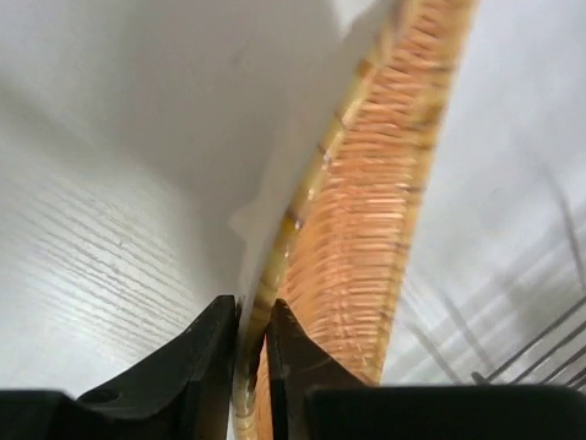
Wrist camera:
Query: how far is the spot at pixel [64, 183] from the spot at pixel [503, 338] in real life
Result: Best guess: 29.2 centimetres.
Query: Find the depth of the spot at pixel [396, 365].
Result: The camera is 28.6 centimetres from the spot at pixel [396, 365].
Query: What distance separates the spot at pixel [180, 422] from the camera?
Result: Around 6.0 centimetres.
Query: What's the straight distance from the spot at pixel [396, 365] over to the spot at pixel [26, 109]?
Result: It's about 23.6 centimetres.
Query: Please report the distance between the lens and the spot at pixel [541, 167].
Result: That's 25.3 centimetres.
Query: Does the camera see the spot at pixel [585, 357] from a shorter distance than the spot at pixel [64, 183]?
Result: No
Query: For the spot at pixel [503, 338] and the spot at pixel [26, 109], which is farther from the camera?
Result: The spot at pixel [503, 338], by depth.
